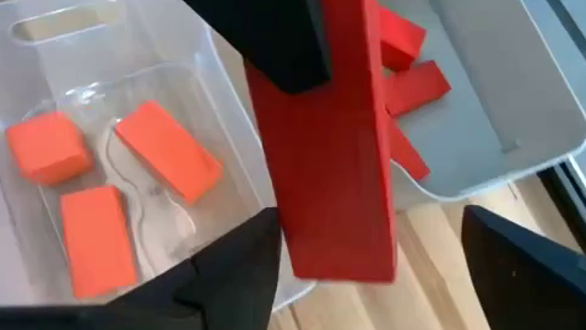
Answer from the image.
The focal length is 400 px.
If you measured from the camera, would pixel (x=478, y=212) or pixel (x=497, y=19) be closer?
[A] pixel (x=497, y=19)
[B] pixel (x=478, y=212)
B
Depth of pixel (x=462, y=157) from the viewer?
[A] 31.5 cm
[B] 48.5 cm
A
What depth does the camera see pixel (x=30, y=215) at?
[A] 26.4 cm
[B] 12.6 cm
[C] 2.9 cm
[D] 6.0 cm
A
